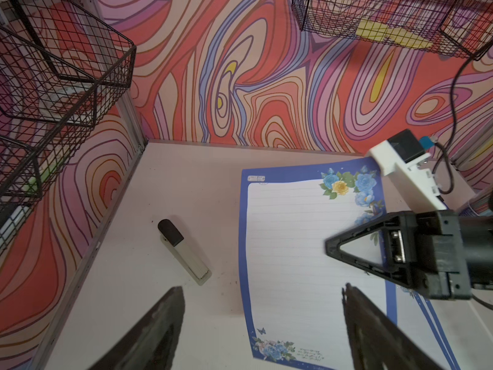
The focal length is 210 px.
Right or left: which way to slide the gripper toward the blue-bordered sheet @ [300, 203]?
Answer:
Right, judging by the image.
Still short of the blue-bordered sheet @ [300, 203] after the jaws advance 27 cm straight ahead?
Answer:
no
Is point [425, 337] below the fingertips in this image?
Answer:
Yes.
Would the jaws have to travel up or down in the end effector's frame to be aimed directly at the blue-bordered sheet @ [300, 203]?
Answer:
It's down.
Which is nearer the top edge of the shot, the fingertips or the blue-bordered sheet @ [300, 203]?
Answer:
The blue-bordered sheet @ [300, 203] is closer to the top edge than the fingertips.
